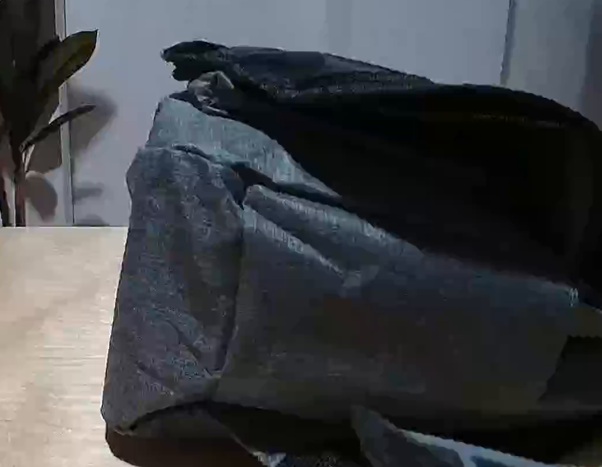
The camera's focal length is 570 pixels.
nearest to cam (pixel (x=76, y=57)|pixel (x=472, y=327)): pixel (x=472, y=327)
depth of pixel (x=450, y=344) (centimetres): 24
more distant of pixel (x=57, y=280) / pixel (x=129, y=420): pixel (x=57, y=280)
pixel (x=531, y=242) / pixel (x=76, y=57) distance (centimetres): 138
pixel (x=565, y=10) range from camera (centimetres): 199
